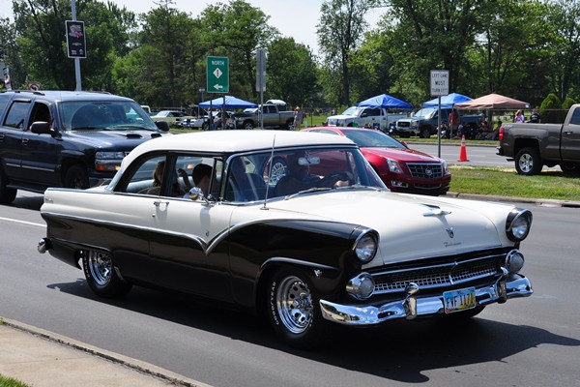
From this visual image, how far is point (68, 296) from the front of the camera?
357 inches

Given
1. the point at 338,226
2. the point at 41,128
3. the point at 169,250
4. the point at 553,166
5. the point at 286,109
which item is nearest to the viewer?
the point at 338,226

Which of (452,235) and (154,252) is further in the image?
(154,252)

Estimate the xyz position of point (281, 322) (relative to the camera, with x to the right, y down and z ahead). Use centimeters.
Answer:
(-6, 100, 676)

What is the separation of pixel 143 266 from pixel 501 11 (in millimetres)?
60158

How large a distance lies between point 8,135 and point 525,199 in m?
10.7

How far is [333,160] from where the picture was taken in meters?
7.85

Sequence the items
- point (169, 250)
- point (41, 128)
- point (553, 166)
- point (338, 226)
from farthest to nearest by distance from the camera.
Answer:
point (553, 166), point (41, 128), point (169, 250), point (338, 226)

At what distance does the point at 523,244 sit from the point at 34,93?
9.82m

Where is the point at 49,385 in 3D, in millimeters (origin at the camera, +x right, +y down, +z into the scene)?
(-1573, 1257, 5699)

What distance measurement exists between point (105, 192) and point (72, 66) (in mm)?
73990

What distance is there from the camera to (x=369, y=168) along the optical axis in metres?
8.05

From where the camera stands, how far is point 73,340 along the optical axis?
6930mm

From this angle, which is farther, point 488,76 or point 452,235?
point 488,76

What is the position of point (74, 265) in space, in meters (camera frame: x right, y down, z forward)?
(-2.23, 0.75, 9.02)

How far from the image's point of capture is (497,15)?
66188 mm

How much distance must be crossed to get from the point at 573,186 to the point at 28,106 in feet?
40.4

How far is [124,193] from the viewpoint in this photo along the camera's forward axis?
27.7 ft

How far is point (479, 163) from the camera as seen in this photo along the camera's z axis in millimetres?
29703

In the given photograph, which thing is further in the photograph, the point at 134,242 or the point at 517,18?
the point at 517,18

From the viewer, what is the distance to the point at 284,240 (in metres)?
6.55

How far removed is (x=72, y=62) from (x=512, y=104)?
4568cm

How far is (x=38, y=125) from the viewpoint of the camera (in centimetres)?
1523
